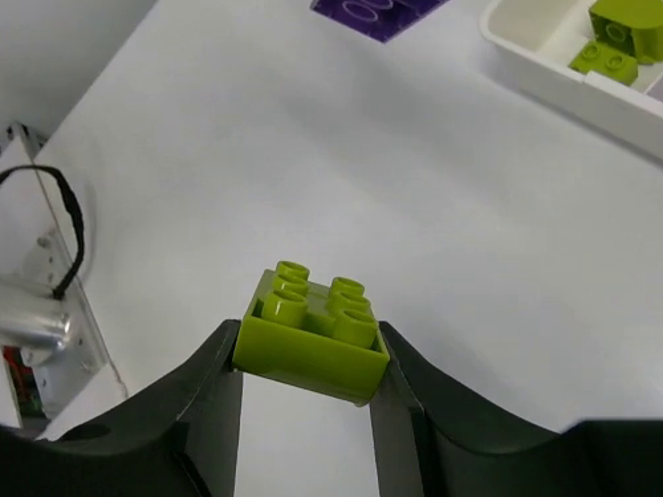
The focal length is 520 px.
Q1. How far is it from point [202, 330] over to point [23, 378] (inches)? No need to be exact.
A1. 9 inches

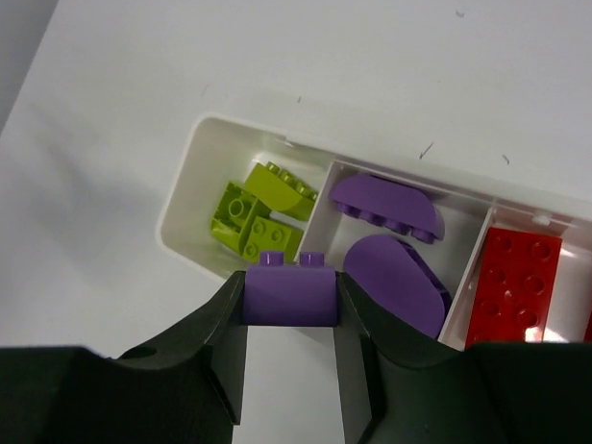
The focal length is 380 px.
Q2. How far is it from point [31, 147] over to point [544, 399] (inches)? No need to be exact.
A2. 23 inches

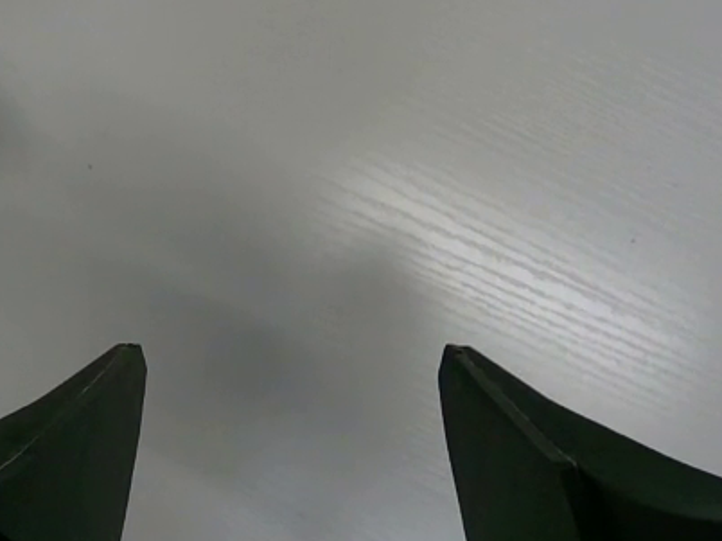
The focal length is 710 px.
Q3. How far is it from point [169, 65] over to point [530, 200] (inches)? No need to be exact.
A3. 7 inches

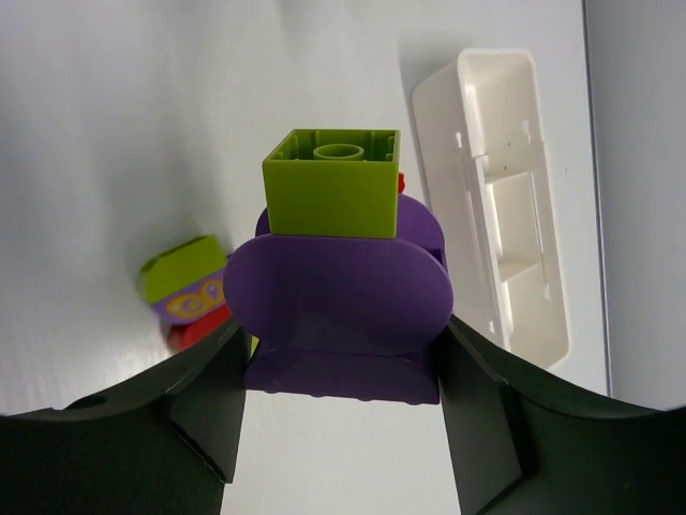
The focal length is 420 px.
Q4. How far is it from point [362, 105] over to point [134, 321] (inches)? No need to be exact.
A4. 9 inches

